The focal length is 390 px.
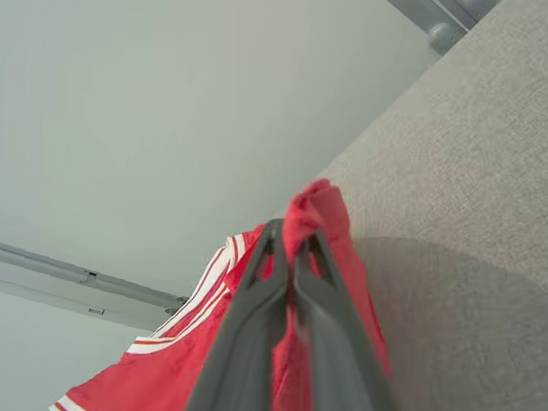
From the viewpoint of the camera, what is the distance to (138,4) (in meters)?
0.552

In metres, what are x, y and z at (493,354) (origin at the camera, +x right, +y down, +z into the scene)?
(0.105, 0.071, 0.184)

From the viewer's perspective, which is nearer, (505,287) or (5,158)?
(505,287)

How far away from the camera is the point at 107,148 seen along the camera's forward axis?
74.8cm

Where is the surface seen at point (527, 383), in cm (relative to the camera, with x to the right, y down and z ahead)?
(11.0, 7.8, 16.7)

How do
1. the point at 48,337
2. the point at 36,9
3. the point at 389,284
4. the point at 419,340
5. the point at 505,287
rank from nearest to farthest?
the point at 505,287, the point at 419,340, the point at 389,284, the point at 36,9, the point at 48,337

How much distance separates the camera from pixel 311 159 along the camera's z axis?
0.757 meters

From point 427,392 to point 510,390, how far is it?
0.146 ft

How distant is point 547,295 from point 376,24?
49.9cm

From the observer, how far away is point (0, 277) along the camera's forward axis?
93.6 centimetres

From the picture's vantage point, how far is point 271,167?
772 mm

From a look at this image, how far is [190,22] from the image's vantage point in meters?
0.570

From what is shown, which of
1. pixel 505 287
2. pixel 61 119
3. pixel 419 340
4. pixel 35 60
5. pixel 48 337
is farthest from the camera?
pixel 48 337

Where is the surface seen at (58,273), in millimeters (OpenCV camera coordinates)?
(-564, 177, 1019)

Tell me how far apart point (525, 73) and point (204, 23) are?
462 millimetres

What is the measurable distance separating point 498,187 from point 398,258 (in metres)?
0.076

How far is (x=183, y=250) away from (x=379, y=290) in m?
0.773

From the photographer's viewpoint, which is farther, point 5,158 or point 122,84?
point 5,158

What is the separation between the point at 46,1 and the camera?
55.0 centimetres

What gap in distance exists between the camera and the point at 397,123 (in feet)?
1.107

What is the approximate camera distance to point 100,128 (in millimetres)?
715

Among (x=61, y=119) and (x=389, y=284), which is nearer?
(x=389, y=284)

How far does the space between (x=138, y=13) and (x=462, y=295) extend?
568 mm
